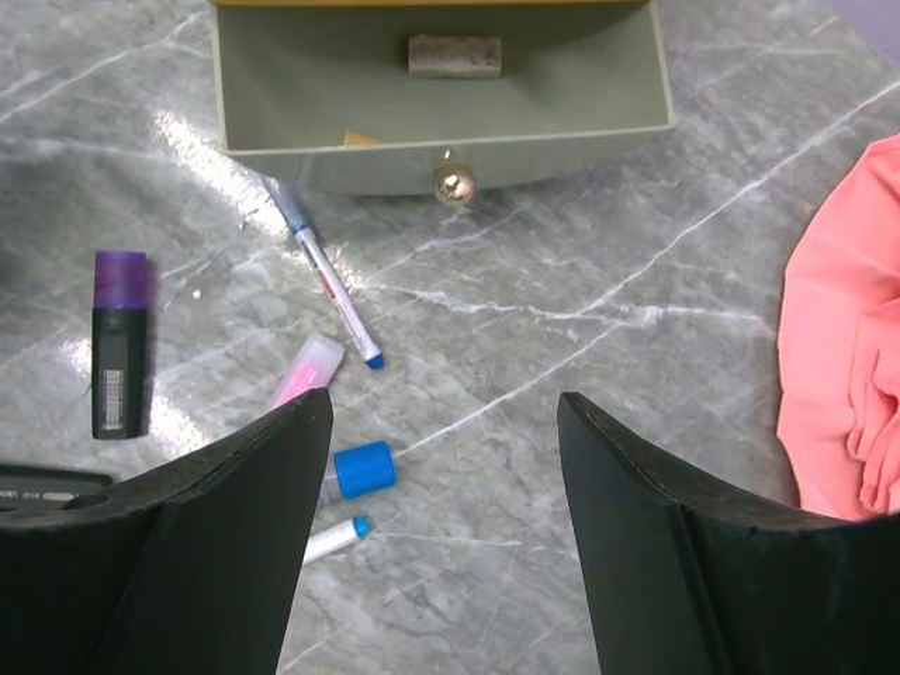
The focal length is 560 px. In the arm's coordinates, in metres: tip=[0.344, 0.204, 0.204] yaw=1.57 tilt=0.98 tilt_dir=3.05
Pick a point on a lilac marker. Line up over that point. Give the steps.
Lilac marker: at (305, 376)
Where the gripper would land: (414, 396)
Gap right in the image ≈ -0.063 m
Gap up in the image ≈ 0.012 m
Image right, in the arm's axes = (cos(yaw), sin(yaw)) = (cos(1.57), sin(1.57)) = (0.001, 1.000)
Image up, in the arm's axes = (-sin(yaw), cos(yaw)) = (-1.000, 0.001)
Move = gap right · image right + gap up · image up = -0.063 · (0.001, 1.000) + 0.012 · (-1.000, 0.001) = (-0.012, -0.063) m
Goal = tip + move = (0.344, 0.204) + (-0.012, -0.063) = (0.332, 0.141) m
Distance to move = √((-0.012)² + (-0.063)²) = 0.064 m
Lined up before moving (within 0.02 m)? 0.064 ≥ 0.02, so no
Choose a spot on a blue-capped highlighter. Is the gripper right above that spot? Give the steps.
Blue-capped highlighter: at (363, 468)
Where the gripper would land: (414, 396)
Gap right in the image ≈ -0.029 m
Gap up in the image ≈ -0.039 m
Image right, in the arm's axes = (cos(yaw), sin(yaw)) = (cos(1.57), sin(1.57)) = (0.001, 1.000)
Image up, in the arm's axes = (-sin(yaw), cos(yaw)) = (-1.000, 0.001)
Move = gap right · image right + gap up · image up = -0.029 · (0.001, 1.000) + (-0.039) · (-1.000, 0.001) = (0.039, -0.029) m
Goal = tip + move = (0.344, 0.204) + (0.039, -0.029) = (0.383, 0.175) m
Distance to move = √(0.039² + (-0.029)²) = 0.049 m
Lined up (within 0.02 m)? 0.049 ≥ 0.02, so no
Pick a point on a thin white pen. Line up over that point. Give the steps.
Thin white pen: at (326, 279)
Where the gripper would land: (414, 396)
Gap right in the image ≈ -0.052 m
Gap up in the image ≈ 0.069 m
Image right, in the arm's axes = (cos(yaw), sin(yaw)) = (cos(1.57), sin(1.57)) = (0.001, 1.000)
Image up, in the arm's axes = (-sin(yaw), cos(yaw)) = (-1.000, 0.001)
Move = gap right · image right + gap up · image up = -0.052 · (0.001, 1.000) + 0.069 · (-1.000, 0.001) = (-0.069, -0.052) m
Goal = tip + move = (0.344, 0.204) + (-0.069, -0.052) = (0.275, 0.152) m
Distance to move = √((-0.069)² + (-0.052)²) = 0.086 m
Lined up before moving (within 0.02 m)? 0.086 ≥ 0.02, so no
